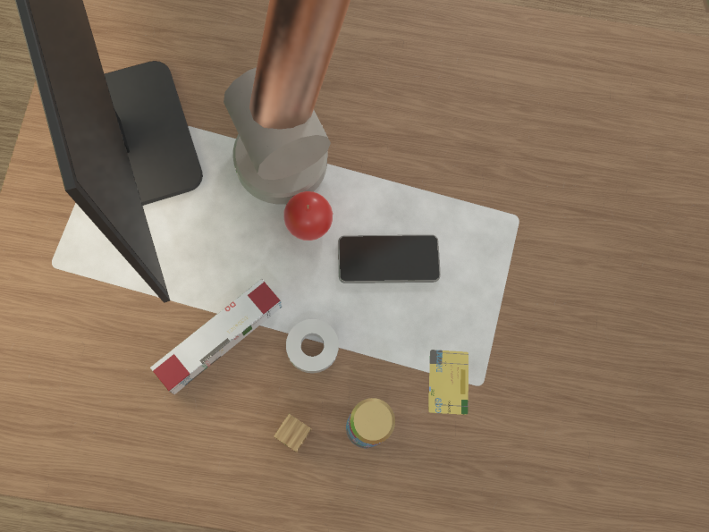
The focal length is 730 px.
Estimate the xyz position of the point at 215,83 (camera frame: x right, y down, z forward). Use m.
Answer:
(-0.211, -0.277, 1.109)

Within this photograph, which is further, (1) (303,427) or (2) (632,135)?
(2) (632,135)

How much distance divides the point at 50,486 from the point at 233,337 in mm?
300

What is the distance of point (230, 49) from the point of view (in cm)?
112.7

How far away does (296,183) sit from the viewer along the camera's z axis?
3.387 ft

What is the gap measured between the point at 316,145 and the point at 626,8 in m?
1.448

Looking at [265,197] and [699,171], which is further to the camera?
[699,171]

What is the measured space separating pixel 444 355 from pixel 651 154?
1.486 feet

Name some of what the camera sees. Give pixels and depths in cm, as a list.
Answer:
- monitor (99, 133): 74.4 cm
- box (216, 337): 96.1 cm
- phone (388, 258): 103.6 cm

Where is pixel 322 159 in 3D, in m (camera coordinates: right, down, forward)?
(-0.046, -0.152, 1.045)

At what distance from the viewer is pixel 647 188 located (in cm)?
109.7

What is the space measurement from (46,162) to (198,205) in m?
0.233

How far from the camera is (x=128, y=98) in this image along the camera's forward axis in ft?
3.555

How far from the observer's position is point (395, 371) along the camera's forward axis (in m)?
1.001

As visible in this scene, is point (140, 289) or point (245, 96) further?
point (140, 289)

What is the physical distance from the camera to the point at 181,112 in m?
1.082

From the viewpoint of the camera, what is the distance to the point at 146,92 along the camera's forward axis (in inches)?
42.83

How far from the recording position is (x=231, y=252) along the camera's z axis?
3.399ft
